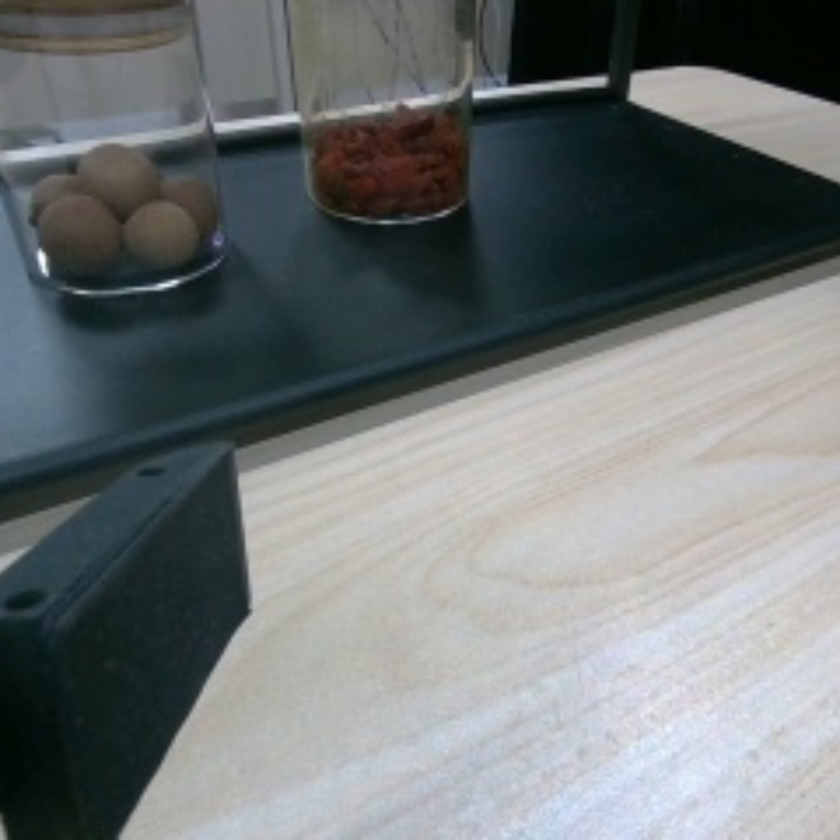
1. From end to end, how long is the red crumbly content at <386, 159>?
2.3in
2. What's the distance to the red crumbly content at <386, 159> from the camera position?
10.8in
3. gripper aperture needed for the red crumbly content at <386, 159>?
1.4in
